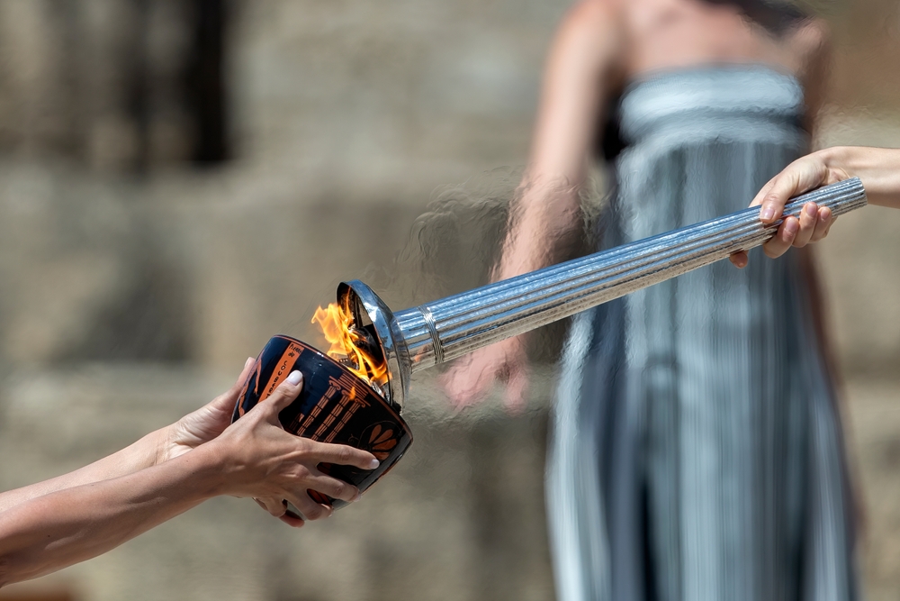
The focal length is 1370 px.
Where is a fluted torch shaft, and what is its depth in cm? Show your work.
Pixel: (589, 282)
Edges: (405, 340), (862, 188)
Size in pixels = sqrt((862 - 405)**2 + (340 - 188)**2) = 482 px
True size ~ 49.5 cm
Depth = focal length * true size / size in pixels = 1370 * 49.5 / 482 = 140.7 cm
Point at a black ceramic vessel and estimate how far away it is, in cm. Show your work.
Pixel: (328, 409)
Edges: (260, 355), (395, 461)
Size in pixels = sqrt((395 - 260)**2 + (461 - 355)**2) = 172 px
True size ~ 16.2 cm
Depth = focal length * true size / size in pixels = 1370 * 16.2 / 172 = 129.0 cm
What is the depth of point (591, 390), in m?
1.684
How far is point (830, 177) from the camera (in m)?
1.599
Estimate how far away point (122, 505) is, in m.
1.282
